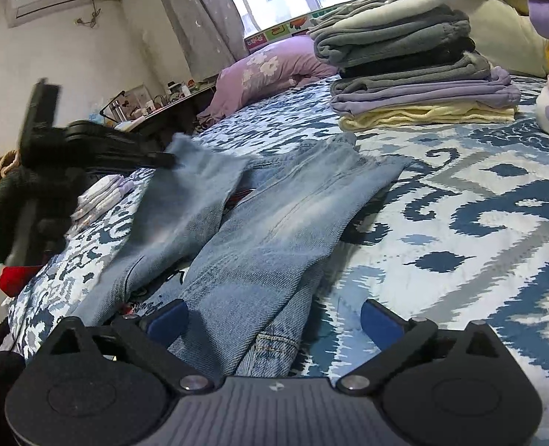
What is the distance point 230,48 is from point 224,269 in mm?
1888

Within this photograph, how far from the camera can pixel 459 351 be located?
2.31 inches

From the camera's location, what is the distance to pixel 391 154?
0.276 metres

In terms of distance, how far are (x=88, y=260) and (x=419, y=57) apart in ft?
1.900

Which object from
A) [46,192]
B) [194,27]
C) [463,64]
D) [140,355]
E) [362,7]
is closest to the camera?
[140,355]

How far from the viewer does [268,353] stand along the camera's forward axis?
123 mm

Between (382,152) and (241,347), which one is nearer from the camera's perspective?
(241,347)

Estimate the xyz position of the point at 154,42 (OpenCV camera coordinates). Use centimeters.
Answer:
(-100.1, -152.9, 178.2)

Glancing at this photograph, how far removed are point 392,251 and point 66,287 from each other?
1.412ft

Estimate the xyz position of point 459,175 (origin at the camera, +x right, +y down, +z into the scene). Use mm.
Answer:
(161, -44, 199)

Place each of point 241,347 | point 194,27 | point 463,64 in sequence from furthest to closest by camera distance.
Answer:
point 194,27 → point 463,64 → point 241,347

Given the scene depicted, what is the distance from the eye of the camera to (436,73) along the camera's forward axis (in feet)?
0.910

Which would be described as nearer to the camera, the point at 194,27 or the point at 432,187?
the point at 432,187

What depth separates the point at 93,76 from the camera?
59.58 inches

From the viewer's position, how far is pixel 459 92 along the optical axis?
26.1 centimetres

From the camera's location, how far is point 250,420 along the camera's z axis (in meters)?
0.043

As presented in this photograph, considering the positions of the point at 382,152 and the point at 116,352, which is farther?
the point at 382,152

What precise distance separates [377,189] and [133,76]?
7.765 ft

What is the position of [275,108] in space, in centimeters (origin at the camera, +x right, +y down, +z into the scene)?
(0.3, -38.8, 87.5)

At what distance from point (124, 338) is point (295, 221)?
5.69 inches

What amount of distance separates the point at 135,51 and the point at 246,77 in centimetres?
147.3

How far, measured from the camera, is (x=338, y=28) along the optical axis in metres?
0.320

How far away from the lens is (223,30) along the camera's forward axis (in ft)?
4.943
